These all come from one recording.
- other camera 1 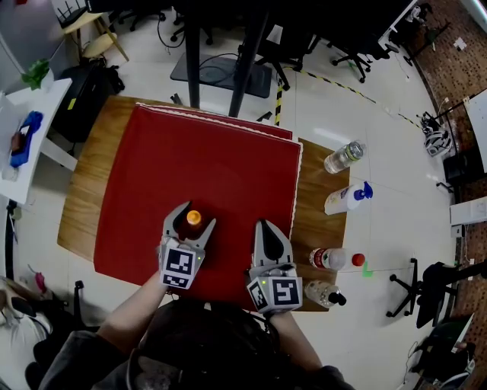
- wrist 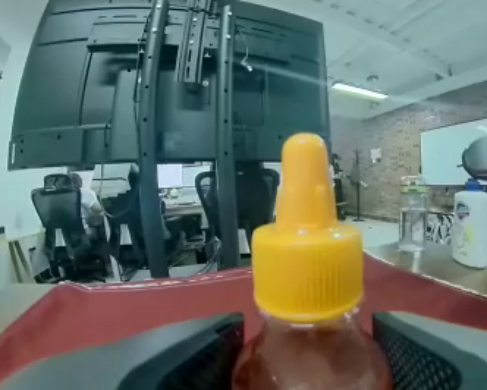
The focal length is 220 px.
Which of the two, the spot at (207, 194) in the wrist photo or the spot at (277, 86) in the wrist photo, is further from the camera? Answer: spot at (207, 194) in the wrist photo
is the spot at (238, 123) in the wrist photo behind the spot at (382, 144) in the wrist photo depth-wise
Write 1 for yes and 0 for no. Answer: 0
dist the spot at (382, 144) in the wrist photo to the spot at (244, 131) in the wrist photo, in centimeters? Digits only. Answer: 503
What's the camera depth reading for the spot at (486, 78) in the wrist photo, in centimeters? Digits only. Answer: 213
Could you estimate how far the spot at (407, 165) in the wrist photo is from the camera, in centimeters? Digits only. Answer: 385
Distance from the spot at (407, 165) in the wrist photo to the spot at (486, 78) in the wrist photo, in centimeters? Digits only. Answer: 234
